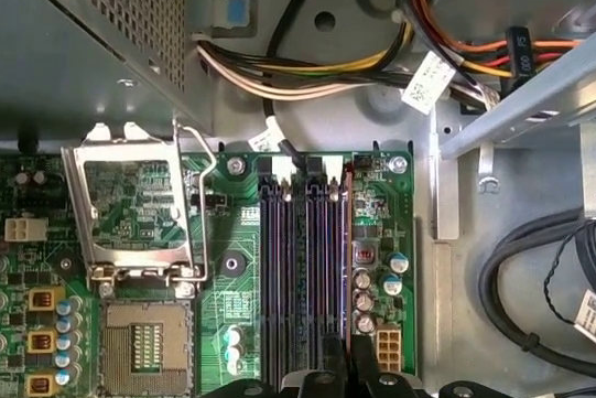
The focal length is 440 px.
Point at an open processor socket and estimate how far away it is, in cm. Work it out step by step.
Pixel: (139, 357)
Opposite edges: (146, 302), (146, 395)
Apparent size = 395 − 302 = 93 px
Physical size ≈ 4.1 cm
Depth = focal length × physical size ÷ apparent size = 440 × 4.1 ÷ 93 = 19.4 cm
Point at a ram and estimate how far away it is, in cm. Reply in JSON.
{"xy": [346, 264], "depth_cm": 18.5}
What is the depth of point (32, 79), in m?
0.13
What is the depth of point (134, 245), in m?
0.19
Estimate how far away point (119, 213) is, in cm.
19.5
